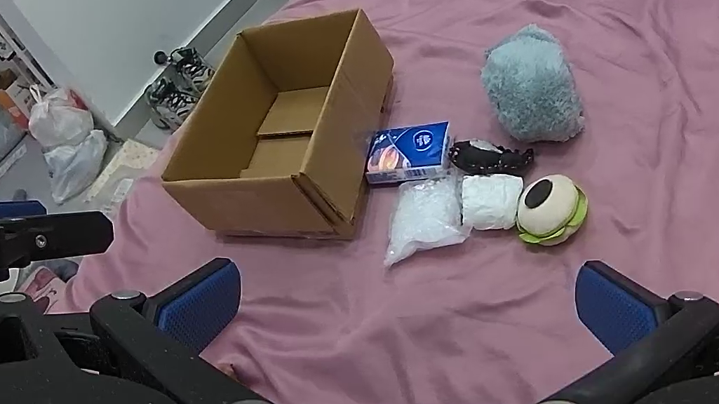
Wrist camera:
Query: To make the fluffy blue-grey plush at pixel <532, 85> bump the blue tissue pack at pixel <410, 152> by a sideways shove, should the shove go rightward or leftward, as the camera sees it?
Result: Leftward
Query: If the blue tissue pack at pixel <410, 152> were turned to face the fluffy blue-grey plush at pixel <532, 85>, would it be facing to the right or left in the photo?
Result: Right
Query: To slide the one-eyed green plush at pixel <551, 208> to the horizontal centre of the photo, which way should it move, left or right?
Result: Left
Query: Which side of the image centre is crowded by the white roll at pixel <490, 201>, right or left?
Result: Right
